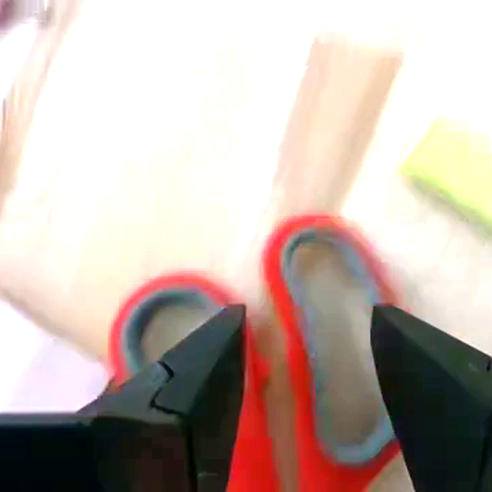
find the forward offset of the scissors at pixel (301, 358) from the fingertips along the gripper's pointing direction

About 0.008m along the axis.

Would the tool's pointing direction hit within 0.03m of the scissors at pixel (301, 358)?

yes

